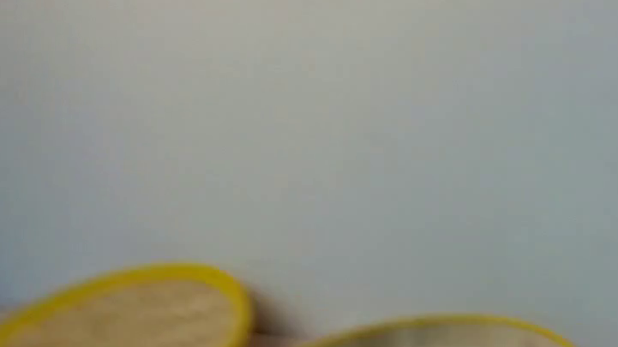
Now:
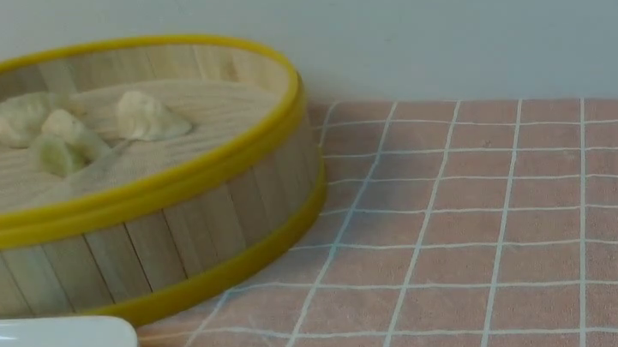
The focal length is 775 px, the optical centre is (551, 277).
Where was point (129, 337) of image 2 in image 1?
out of view
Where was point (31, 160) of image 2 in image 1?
out of view
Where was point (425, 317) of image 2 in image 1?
out of view
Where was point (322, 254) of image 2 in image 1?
out of view
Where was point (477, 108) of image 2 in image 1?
out of view
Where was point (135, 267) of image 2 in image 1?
out of view
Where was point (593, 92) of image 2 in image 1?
out of view
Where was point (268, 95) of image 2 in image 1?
out of view
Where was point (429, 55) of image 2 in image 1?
out of view
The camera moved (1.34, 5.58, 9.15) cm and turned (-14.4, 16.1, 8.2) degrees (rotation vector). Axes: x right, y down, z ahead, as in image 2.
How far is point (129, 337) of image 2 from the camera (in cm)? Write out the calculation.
Match in image 1: out of view, so can't triangulate
Depth by eye ≈ 34.7 cm
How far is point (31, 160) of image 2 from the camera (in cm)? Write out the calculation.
Match in image 1: out of view, so can't triangulate
Depth by eye ≈ 48.0 cm
